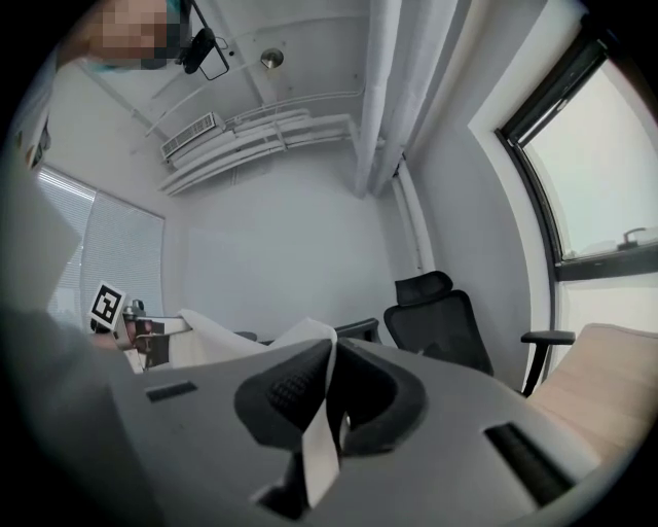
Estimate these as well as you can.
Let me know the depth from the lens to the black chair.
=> 2.3 feet
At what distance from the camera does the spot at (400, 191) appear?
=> 4.3 feet
